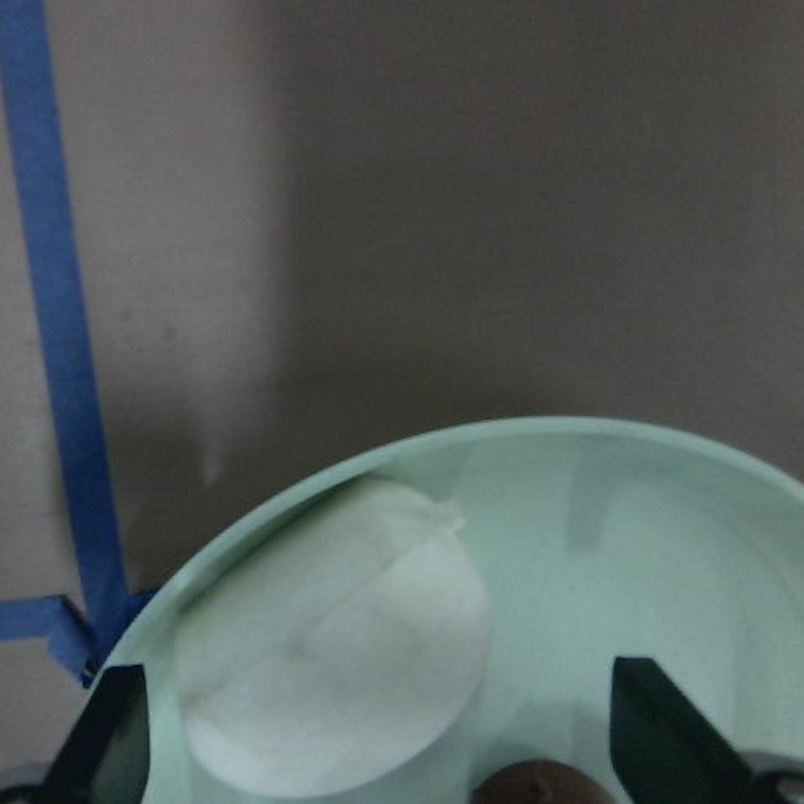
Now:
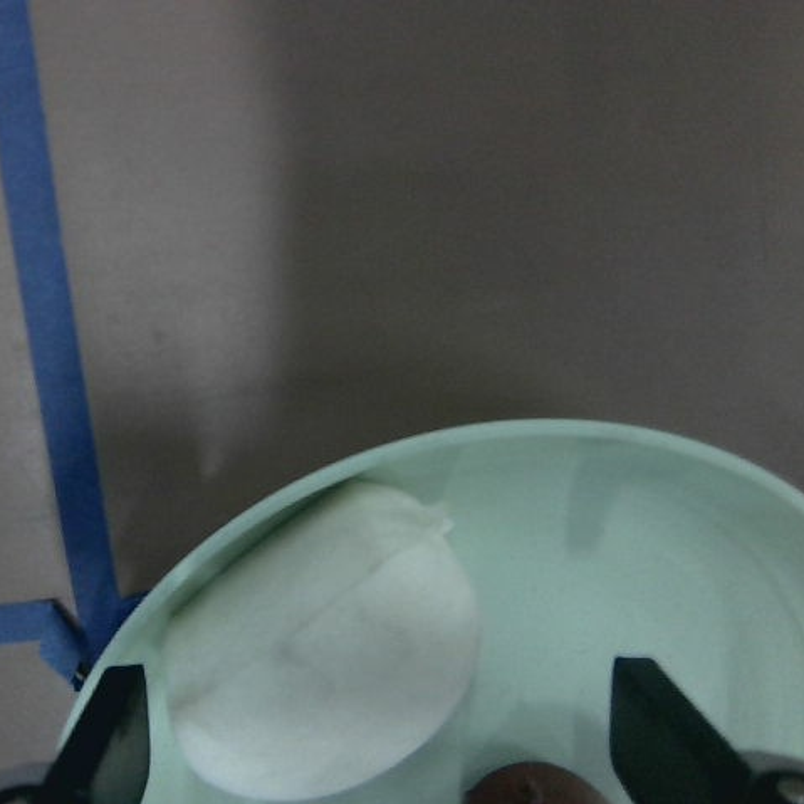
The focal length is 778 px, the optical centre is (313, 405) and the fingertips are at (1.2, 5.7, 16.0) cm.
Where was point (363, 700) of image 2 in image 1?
[377, 696]
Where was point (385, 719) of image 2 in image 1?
[396, 715]
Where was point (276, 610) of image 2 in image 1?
[288, 606]
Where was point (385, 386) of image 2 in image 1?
[392, 385]
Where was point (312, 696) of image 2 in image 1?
[324, 692]
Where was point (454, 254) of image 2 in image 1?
[465, 252]
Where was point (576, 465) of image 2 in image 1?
[586, 463]
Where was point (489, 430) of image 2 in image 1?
[499, 427]
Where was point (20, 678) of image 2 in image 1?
[29, 675]
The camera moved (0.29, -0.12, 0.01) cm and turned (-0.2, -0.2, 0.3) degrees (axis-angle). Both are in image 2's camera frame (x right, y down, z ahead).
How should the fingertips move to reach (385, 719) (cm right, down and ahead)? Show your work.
In image 1: (396, 715)
Lens distortion: small
Corrected for the turn = (396, 715) rotated by (0.2, 0.2, -0.3) degrees = (400, 712)
Shift in x = 400 − 385 = 15 px
Pixels from centre = 400 − 313 = 87 px
Depth = (focal length × move right − pixels from centre × move ahead) / shift = (778 × 0.29 − 87 × 0.01) / 15 = (225.62 − 0.87) / 15 = 224.75 / 15 = 15.0 cm
Right of the camera = (x − centre x) × depth / focal length = (385 − 313) × 15.0 / 778 = 1.4 cm
Down from the camera = (y − centre y) × depth / focal length = (719 − 405) × 15.0 / 778 = 6.1 cm
From the fingertips = (right, down, depth) − fingertips = (1.4, 6.1, 15.0) − (1.2, 5.7, 16.0) = (0.2, 0.4, -1.0) cm
Between the fingers? yes
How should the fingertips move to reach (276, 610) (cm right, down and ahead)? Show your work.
In image 1: (288, 606)
Lens distortion: small
Corrected for the turn = (288, 606) rotated by (0.2, 0.2, -0.3) degrees = (292, 603)
Shift in x = 292 − 276 = 16 px
Pixels from centre = 292 − 313 = -21 px
Depth = (focal length × move right − pixels from centre × move ahead) / shift = (778 × 0.29 − (-21) × 0.01) / 16 = (225.62 − (-0.21)) / 16 = 225.83 / 16 = 14.1 cm
Right of the camera = (x − centre x) × depth / focal length = (276 − 313) × 14.1 / 778 = -0.7 cm
Down from the camera = (y − centre y) × depth / focal length = (610 − 405) × 14.1 / 778 = 3.7 cm
From the fingertips = (right, down, depth) − fingertips = (-0.7, 3.7, 14.1) − (1.2, 5.7, 16.0) = (-1.9, -2.0, -1.9) cm
Between the fingers? no
